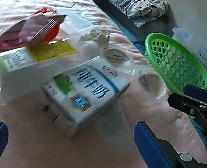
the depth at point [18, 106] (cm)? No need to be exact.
19 centimetres

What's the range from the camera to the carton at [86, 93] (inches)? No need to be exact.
7 inches

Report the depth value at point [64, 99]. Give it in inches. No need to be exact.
7 inches

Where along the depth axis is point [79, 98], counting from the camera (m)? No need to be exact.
0.18 metres

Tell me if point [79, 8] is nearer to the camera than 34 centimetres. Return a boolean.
False

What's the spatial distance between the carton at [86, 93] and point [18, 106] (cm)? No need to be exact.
9 centimetres

